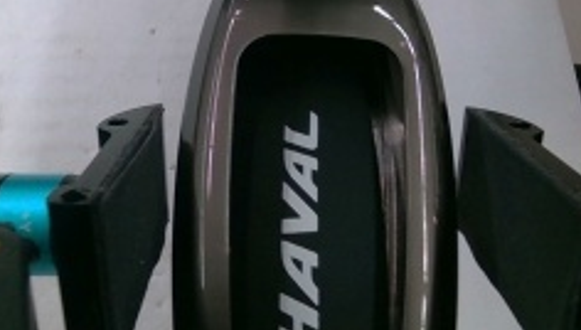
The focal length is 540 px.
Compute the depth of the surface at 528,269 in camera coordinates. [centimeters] 8.2cm
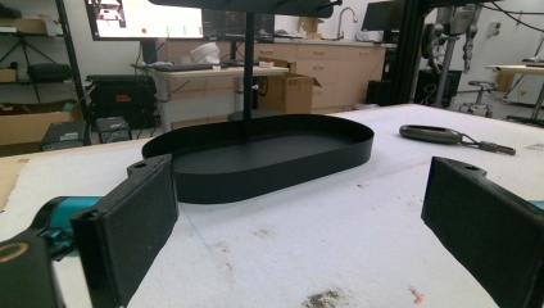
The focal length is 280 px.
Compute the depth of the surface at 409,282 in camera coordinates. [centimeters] 17.2cm
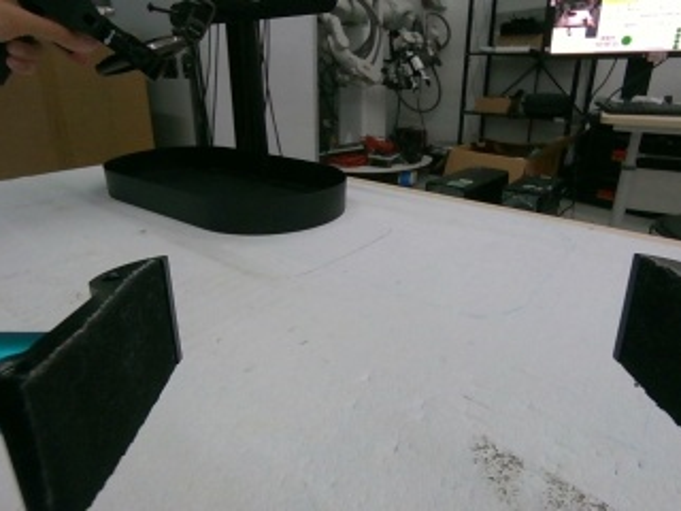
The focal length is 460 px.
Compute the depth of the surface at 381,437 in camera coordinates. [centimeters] 17.6cm
